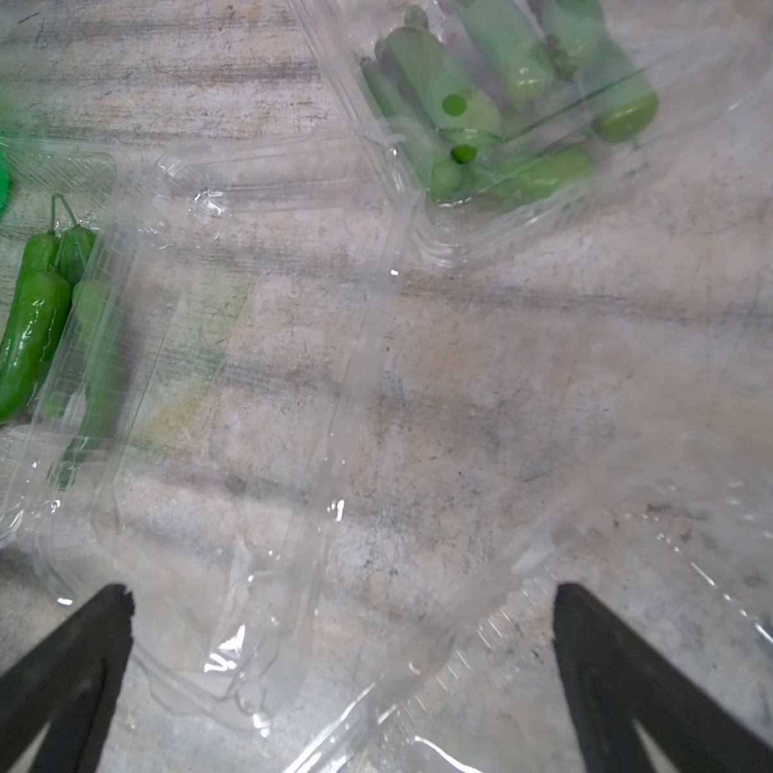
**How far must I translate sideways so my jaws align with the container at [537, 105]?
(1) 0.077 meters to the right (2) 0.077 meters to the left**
1

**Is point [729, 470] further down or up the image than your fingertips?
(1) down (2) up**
2

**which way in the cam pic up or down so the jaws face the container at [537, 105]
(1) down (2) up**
2

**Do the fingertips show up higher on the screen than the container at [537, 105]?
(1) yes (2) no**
2

